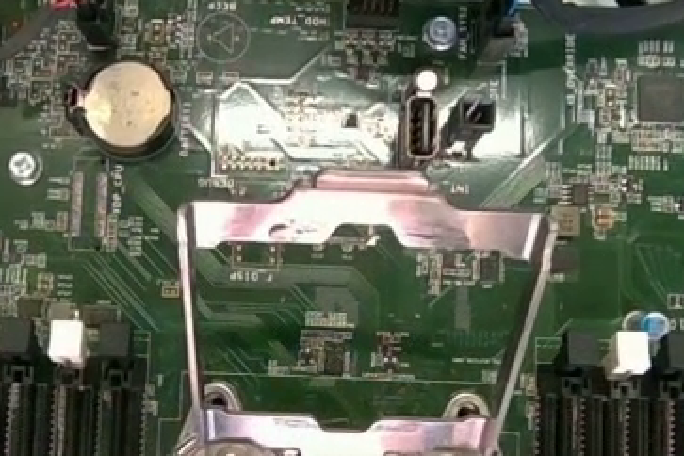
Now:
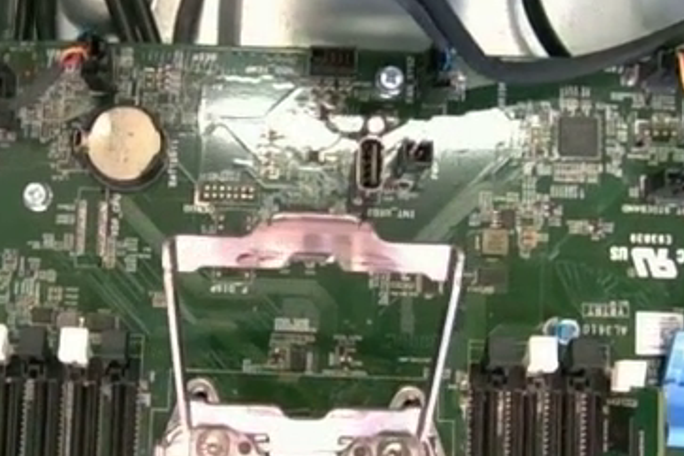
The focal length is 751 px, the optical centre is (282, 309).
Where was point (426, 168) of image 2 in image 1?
[485, 133]
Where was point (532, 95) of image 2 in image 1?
[606, 50]
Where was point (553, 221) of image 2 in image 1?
[631, 197]
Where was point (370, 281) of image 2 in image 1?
[418, 267]
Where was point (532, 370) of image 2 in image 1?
[619, 371]
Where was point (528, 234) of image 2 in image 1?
[603, 212]
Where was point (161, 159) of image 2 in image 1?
[171, 123]
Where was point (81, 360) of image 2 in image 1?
[76, 360]
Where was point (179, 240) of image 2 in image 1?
[198, 207]
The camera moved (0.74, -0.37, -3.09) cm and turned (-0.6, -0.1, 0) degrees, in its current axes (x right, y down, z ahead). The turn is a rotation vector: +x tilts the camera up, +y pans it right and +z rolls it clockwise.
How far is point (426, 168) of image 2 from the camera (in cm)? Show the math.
Same point in image 1: (485, 133)
Lens distortion: small
With the camera's turn undone = (485, 133) rotated by (0.6, 0.1, 0) degrees = (487, 125)
Shift in x = 487 - 426 = 61 px
Pixels from centre = 487 - 282 = 205 px
Depth = (focal length * move right - pixels from centre * move ahead) / shift = (751 * 0.74 - 205 * (-3.09)) / 61 = (555.74 - (-633.45)) / 61 = 1189.19 / 61 = 19.5 cm
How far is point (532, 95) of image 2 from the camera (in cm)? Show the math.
Same point in image 1: (606, 50)
Lens distortion: small
With the camera's turn undone = (606, 50) rotated by (0.6, 0.1, 0) degrees = (609, 41)
Shift in x = 609 - 532 = 77 px
Pixels from centre = 609 - 282 = 327 px
Depth = (focal length * move right - pixels from centre * move ahead) / shift = (751 * 0.74 - 327 * (-3.09)) / 77 = (555.74 - (-1010.43)) / 77 = 1566.17 / 77 = 20.3 cm
